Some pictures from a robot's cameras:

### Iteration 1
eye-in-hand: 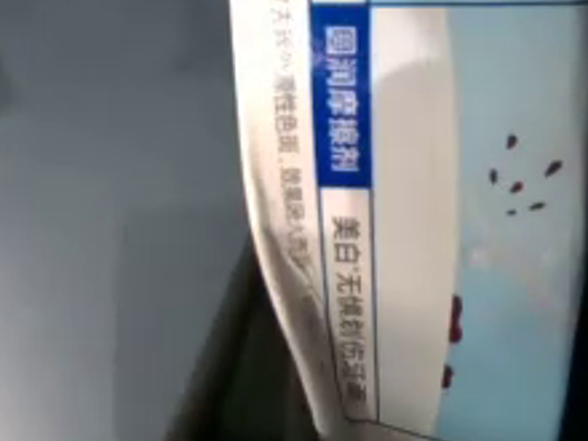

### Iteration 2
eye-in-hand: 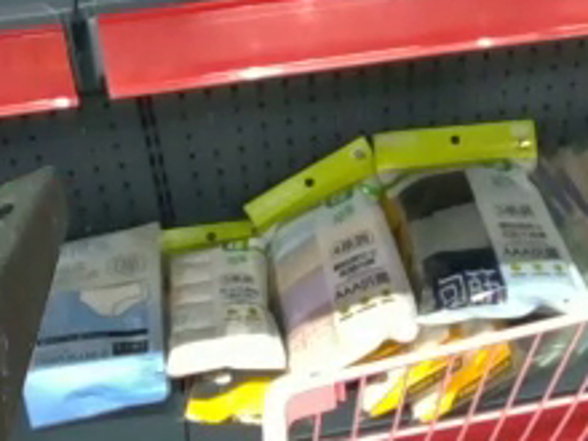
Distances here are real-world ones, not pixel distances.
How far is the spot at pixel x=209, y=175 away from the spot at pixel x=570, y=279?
0.358 meters.
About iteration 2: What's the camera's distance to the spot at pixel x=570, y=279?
0.724 meters.
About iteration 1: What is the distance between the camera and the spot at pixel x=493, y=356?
0.075 meters.
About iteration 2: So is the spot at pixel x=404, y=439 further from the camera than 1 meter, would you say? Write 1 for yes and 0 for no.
0
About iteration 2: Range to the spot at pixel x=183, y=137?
0.842 meters.
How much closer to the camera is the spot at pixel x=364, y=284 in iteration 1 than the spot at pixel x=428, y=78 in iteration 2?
0.775 meters.
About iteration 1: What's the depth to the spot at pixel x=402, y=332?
0.078 meters.
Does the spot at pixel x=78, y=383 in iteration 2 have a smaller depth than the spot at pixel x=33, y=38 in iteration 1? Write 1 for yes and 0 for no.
0
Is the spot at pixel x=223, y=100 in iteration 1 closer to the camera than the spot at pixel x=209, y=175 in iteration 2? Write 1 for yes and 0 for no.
1
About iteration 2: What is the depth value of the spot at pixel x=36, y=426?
0.744 meters.
